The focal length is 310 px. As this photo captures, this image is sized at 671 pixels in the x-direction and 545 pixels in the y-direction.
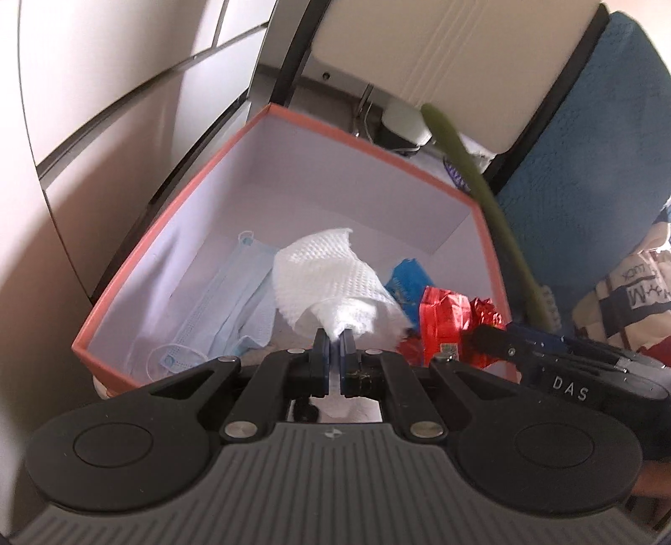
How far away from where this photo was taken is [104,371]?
0.12m

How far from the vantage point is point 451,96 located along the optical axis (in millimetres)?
340

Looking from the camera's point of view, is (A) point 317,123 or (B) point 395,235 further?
(B) point 395,235

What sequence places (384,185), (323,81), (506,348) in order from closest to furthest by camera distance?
(506,348) → (384,185) → (323,81)

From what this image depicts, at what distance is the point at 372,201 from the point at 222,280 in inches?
8.80

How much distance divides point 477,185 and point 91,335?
1.411 feet

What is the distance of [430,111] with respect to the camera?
34.5 cm

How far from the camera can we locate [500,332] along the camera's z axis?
0.19 m

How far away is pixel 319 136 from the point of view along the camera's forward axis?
1.191 feet

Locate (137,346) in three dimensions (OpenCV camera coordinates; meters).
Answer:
(-0.165, 0.067, 0.218)

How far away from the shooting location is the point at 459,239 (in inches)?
16.09

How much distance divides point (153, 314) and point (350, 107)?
71.99 inches

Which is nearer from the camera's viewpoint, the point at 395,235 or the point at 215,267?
the point at 215,267

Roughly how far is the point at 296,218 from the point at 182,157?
0.971ft

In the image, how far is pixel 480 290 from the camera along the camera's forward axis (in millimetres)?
328

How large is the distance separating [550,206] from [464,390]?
456 mm

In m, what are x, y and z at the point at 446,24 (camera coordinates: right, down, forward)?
(0.133, -0.290, 0.280)

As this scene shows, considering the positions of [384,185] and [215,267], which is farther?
[384,185]

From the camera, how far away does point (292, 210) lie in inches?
16.25

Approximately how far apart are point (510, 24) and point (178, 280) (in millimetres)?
485

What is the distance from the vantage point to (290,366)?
0.316 ft

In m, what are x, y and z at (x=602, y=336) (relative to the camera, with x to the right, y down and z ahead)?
(0.531, 0.142, 0.447)

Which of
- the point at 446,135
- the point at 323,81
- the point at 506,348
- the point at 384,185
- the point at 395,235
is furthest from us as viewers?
the point at 323,81
